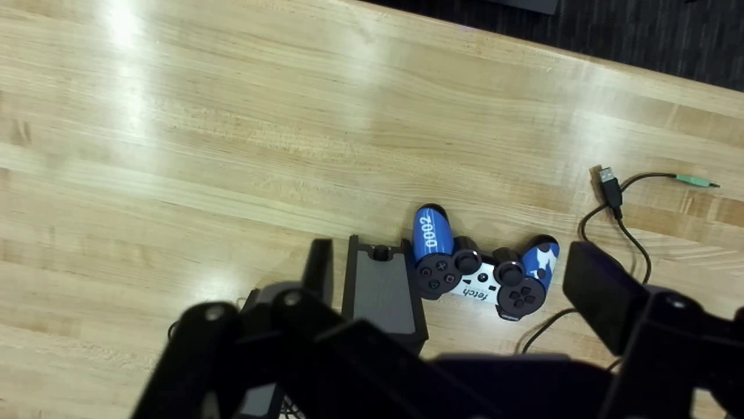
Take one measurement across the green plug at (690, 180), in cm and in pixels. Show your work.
Actual span ≈ 5.0 cm
Endpoints: (675, 177), (720, 186)
Span in the image = √((720 - 675)² + (186 - 177)²) = 46 px
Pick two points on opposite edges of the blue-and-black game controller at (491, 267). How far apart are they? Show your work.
Actual span ≈ 14.3 cm
Endpoints: (413, 246), (549, 284)
Span in the image = √((549 - 413)² + (284 - 246)²) = 141 px
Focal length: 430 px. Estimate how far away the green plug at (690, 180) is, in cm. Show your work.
Distance = focal length × actual span / span in the image = 430 × 5.0 / 46 = 46.7 cm
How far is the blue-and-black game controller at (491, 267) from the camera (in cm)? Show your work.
Distance = focal length × actual span / span in the image = 430 × 14.3 / 141 = 43.6 cm
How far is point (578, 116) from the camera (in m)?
0.43
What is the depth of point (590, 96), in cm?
42.5
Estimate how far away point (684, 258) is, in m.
0.47
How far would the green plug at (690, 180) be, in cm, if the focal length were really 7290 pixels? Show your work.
Distance = focal length × actual span / span in the image = 7290 × 5.0 / 46 = 792.4 cm
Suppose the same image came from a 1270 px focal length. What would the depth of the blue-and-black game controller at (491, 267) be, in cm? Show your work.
Distance = focal length × actual span / span in the image = 1270 × 14.3 / 141 = 128.8 cm
